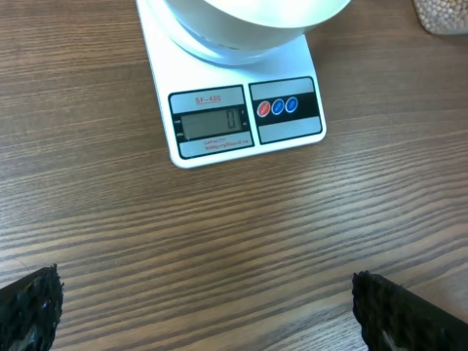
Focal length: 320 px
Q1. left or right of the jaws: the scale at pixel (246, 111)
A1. Right.

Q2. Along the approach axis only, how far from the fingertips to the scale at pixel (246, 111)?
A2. Approximately 20.3 centimeters.

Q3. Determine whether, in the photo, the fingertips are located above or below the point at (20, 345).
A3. Above.

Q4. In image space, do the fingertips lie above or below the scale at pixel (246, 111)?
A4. Below.

